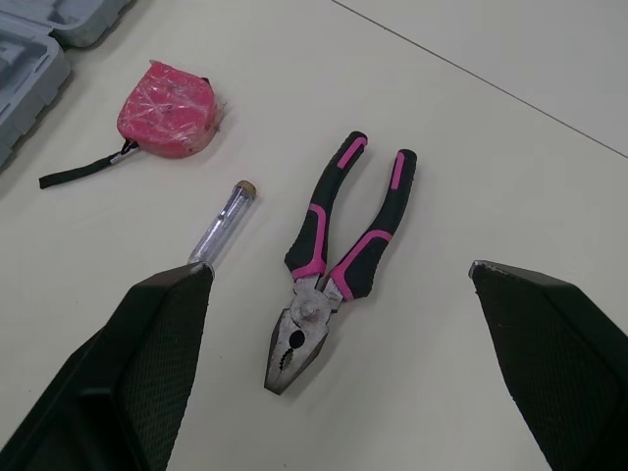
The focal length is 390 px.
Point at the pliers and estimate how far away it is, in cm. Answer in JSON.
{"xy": [301, 329], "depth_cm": 20.0}
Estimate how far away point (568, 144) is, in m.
0.241
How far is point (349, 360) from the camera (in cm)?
20.2
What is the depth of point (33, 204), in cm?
23.0
